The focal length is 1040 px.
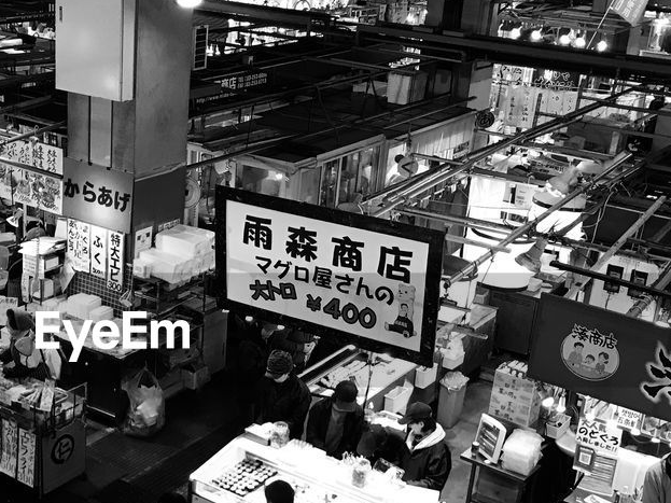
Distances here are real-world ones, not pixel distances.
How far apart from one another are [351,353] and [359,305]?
16.6 ft

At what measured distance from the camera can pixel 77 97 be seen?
11004 millimetres

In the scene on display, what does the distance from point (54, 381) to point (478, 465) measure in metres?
4.39

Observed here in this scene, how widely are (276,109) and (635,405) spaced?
9.86 metres

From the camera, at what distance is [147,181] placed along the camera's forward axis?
11054 millimetres

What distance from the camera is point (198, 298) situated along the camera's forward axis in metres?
12.5

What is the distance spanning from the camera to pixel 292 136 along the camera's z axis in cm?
1467

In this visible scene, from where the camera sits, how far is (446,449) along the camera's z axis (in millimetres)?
9602

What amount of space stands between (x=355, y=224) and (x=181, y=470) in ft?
15.3

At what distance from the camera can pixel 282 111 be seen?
1596 cm

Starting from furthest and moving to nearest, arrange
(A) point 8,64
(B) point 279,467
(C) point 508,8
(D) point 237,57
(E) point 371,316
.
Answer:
(C) point 508,8 → (D) point 237,57 → (A) point 8,64 → (B) point 279,467 → (E) point 371,316

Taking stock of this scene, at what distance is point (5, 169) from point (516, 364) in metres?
7.21

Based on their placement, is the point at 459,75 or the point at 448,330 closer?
the point at 448,330

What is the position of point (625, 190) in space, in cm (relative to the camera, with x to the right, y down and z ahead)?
(285, -59, 1083)

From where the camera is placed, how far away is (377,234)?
7020 mm

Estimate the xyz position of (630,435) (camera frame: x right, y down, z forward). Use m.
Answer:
(2.94, 1.86, 10.74)

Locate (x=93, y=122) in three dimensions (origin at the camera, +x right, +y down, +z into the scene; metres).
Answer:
(-2.58, -1.38, 10.97)

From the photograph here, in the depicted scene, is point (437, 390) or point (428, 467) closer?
point (428, 467)

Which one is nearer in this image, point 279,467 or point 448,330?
point 279,467

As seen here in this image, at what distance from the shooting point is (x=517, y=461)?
33.7ft

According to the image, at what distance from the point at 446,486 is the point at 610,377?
4.44 m

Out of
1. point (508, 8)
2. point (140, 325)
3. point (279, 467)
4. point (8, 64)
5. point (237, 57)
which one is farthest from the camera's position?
point (508, 8)

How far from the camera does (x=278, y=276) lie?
7410mm
